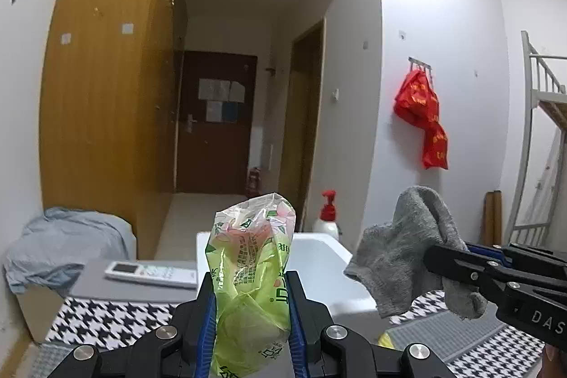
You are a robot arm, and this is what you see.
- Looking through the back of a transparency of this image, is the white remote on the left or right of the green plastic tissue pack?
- right
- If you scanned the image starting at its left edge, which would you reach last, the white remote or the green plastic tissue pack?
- the green plastic tissue pack
